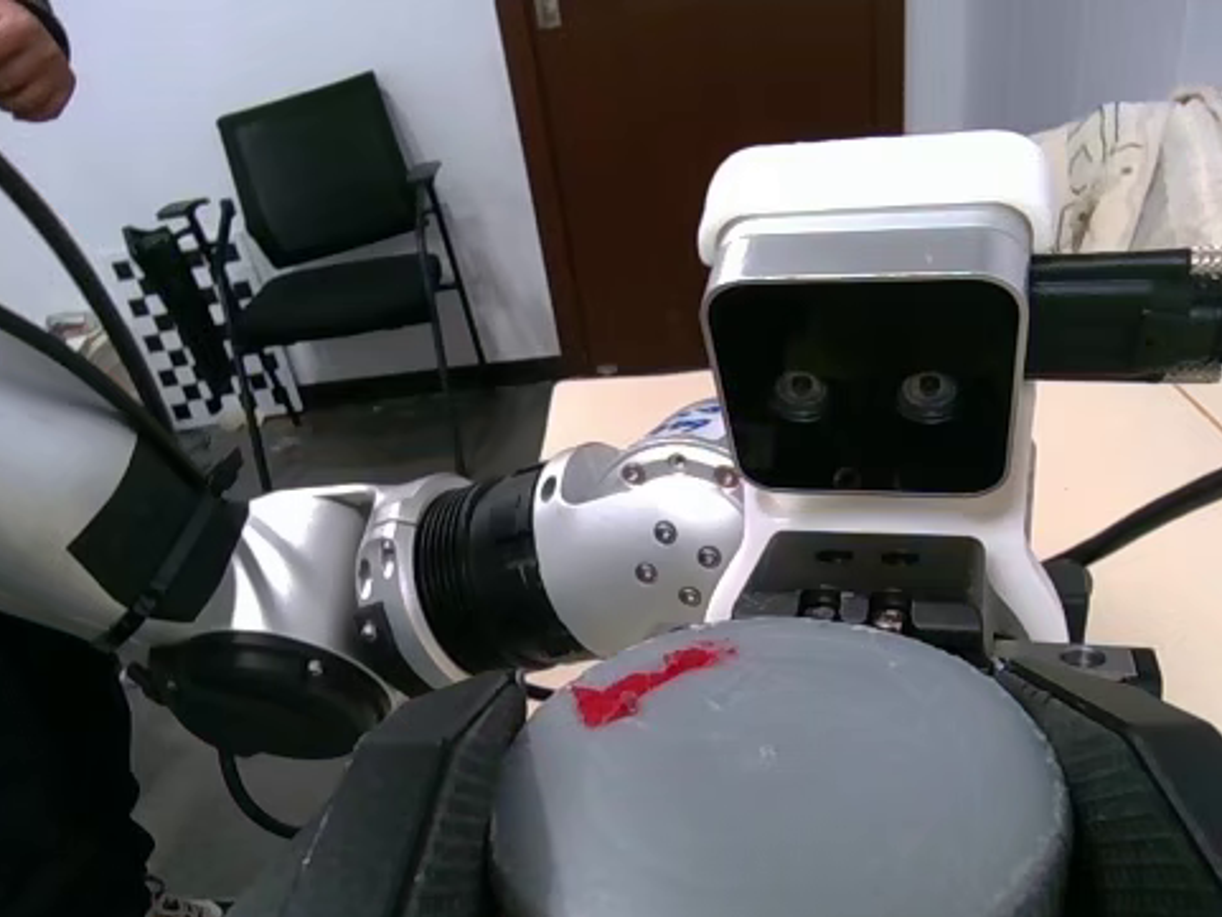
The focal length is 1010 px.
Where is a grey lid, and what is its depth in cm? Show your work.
Location: (781, 778)
Opposite edges: (494, 849), (1065, 849)
Size in pixels = 1065 - 494 = 571 px
True size ≈ 4.3 cm
Distance = focal length · true size / size in pixels = 1010 · 4.3 / 571 = 7.6 cm
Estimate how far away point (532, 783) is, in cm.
8.3
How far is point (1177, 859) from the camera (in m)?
0.067
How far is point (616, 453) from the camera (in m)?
0.269
